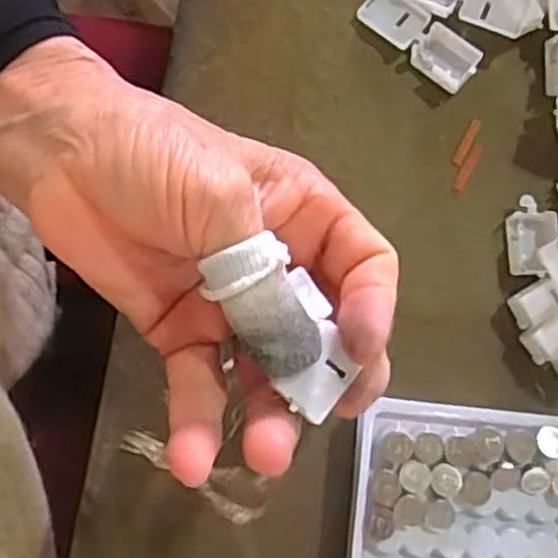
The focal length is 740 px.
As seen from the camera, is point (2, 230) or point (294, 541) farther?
point (2, 230)

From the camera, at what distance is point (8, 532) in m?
0.34

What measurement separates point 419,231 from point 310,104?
0.07 m

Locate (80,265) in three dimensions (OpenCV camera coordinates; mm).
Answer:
(-63, -5, 238)

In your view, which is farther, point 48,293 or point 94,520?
point 48,293

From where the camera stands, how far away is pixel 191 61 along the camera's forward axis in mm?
309

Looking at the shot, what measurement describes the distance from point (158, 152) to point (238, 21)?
126 millimetres

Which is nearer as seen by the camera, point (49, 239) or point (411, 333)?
point (49, 239)

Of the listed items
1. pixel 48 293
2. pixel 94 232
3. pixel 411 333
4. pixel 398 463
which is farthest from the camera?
pixel 48 293

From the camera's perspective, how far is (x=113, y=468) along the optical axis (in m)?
0.30

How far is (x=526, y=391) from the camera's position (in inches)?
12.14

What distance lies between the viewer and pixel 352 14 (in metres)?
0.32

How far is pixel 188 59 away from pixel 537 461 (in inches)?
8.33

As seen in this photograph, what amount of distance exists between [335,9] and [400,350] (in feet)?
0.50

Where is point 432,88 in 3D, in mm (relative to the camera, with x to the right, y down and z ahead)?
(68, -85, 318)

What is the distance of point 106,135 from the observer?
21.9 cm

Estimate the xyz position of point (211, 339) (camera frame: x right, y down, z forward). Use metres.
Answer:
(-0.023, 0.020, 0.253)

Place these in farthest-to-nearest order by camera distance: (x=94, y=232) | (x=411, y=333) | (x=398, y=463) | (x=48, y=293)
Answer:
(x=48, y=293) > (x=411, y=333) > (x=398, y=463) > (x=94, y=232)

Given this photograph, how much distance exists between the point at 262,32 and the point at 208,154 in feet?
0.39

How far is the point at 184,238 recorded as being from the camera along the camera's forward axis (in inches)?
8.52

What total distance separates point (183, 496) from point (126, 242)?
0.12m

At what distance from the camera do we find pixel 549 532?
283 mm

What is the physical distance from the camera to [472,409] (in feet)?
0.94
